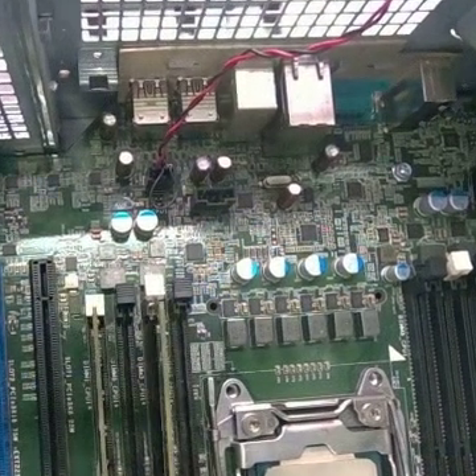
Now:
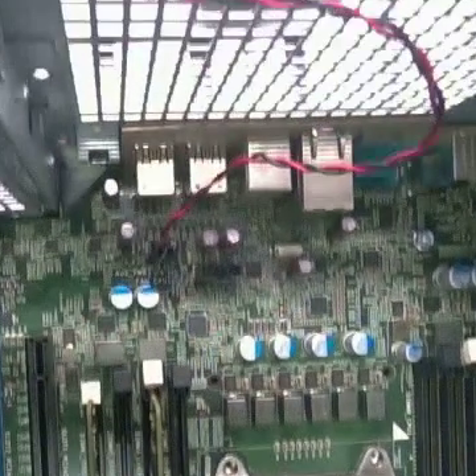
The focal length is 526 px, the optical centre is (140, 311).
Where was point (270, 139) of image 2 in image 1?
[255, 64]
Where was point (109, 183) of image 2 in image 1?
[107, 117]
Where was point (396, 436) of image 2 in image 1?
[392, 358]
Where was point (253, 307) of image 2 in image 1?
[246, 235]
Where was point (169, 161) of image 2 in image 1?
[163, 95]
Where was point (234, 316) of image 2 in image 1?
[229, 244]
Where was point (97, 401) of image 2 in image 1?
[101, 313]
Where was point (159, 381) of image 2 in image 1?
[161, 293]
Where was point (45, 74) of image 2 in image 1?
out of view
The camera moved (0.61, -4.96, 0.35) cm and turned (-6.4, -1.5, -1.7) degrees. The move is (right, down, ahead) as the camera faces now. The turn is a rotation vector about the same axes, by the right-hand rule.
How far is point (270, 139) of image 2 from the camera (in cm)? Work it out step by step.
Same point in image 1: (255, 64)
Lens distortion: small
Corrected for the turn = (255, 64) rotated by (6.4, 1.5, 1.7) degrees = (286, -10)
Disparity in y = -10 - 139 = -149 px
Pixels from centre = -10 - 311 = -321 px
Depth = (focal length * move down - pixels from centre * move ahead) / disparity = (526 * (-4.96) - (-321) * 0.35) / (-149) = (-2608.96 - (-112.35)) / (-149) = -2496.61 / (-149) = 16.8 cm
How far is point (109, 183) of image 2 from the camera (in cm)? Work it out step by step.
Same point in image 1: (107, 117)
Lens distortion: small
Corrected for the turn = (107, 117) rotated by (6.4, 1.5, 1.7) degrees = (126, 47)
Disparity in y = 47 - 183 = -136 px
Pixels from centre = 47 - 311 = -264 px
Depth = (focal length * move down - pixels from centre * move ahead) / disparity = (526 * (-4.96) - (-264) * 0.35) / (-136) = (-2608.96 - (-92.4)) / (-136) = -2516.56 / (-136) = 18.5 cm
